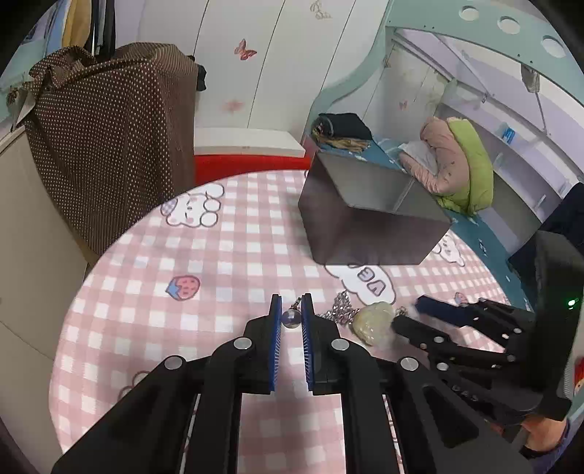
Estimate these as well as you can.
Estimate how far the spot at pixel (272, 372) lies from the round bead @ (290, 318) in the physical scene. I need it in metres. Roughly 0.055 metres in a straight line.
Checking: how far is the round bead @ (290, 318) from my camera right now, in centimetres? Approximately 12.5 centimetres.
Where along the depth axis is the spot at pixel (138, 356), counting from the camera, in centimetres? 10.7 centimetres, roughly.
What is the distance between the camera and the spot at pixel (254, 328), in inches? Somewhere near 3.6 inches.
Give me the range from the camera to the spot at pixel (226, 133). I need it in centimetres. I'd say 111.9 centimetres.
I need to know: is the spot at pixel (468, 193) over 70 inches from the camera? no
